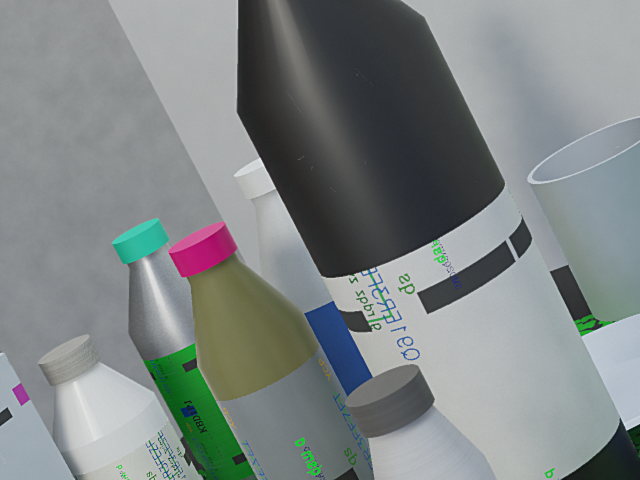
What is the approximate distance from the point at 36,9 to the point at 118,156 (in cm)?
36.4

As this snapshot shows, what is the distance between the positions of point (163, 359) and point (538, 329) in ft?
1.110

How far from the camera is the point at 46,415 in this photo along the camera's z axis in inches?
167.38

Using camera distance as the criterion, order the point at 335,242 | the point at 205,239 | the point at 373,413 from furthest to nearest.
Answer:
the point at 205,239 → the point at 335,242 → the point at 373,413

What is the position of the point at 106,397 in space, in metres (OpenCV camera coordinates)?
(-0.109, 0.080, 0.987)

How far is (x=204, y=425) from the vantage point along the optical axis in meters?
1.092

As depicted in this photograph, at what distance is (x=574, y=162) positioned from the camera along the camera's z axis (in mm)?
1137

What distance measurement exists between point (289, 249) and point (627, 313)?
0.736 feet

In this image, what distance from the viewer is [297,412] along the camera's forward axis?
893 mm

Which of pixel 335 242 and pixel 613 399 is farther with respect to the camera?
pixel 613 399

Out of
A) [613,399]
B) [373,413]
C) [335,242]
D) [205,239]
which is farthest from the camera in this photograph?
[613,399]

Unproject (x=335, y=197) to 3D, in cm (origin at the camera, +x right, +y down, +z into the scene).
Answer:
(0.6, -1.7, 78.1)

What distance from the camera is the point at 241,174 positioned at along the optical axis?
3.191 ft

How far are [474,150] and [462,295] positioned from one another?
0.198ft

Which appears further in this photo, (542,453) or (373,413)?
(542,453)

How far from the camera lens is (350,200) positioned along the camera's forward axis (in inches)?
30.66

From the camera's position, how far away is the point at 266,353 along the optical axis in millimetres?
887

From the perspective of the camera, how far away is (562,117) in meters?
1.363

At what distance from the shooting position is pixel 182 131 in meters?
1.462

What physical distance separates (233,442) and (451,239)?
0.346m

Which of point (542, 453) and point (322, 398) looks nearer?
point (542, 453)

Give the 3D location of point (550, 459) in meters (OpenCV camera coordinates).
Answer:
(0.096, 0.091, 0.801)

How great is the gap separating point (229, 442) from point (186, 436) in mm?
30
